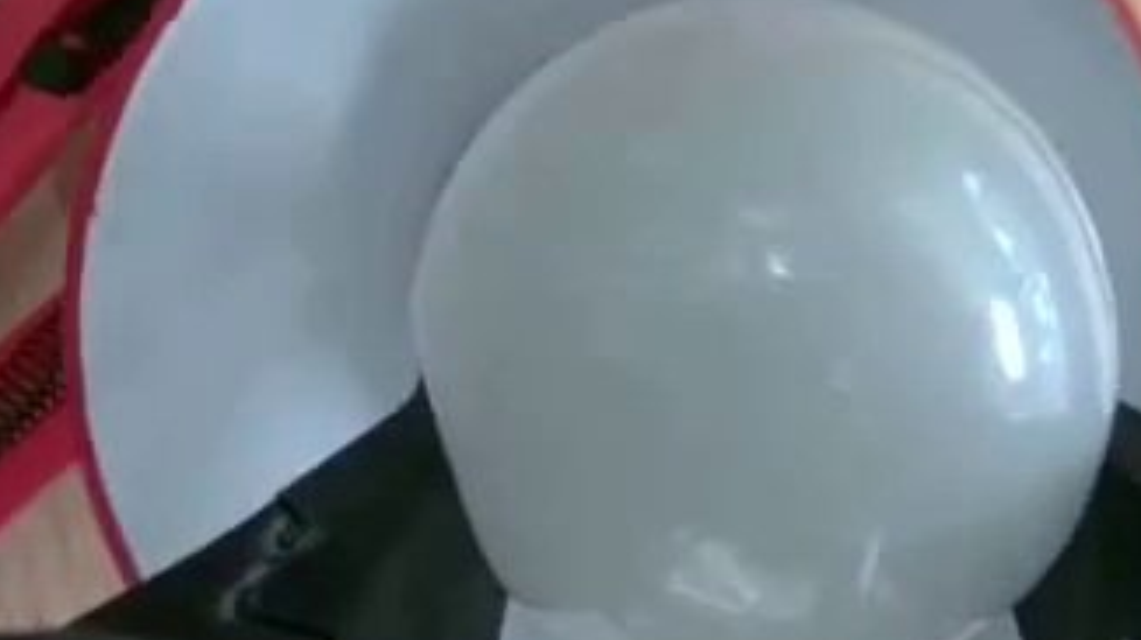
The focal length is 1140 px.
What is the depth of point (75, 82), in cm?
17.9
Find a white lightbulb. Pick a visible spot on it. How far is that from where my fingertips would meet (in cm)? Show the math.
Where the fingertips would meet: pixel (751, 403), depth ≈ 10.9 cm
White lightbulb: pixel (771, 330), depth ≈ 7.7 cm
Forward = object depth - fingertip depth = 7.7 - 10.9 = -3.2 cm
Right of the fingertips ≈ -0.2 cm
Down from the fingertips ≈ -1.0 cm
Total distance = √(forward² + right² + down²) = √((-3.2)² + (-0.2)² + (-1.0)²) = 3.4 cm
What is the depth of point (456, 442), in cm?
8.3
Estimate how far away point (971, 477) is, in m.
0.078
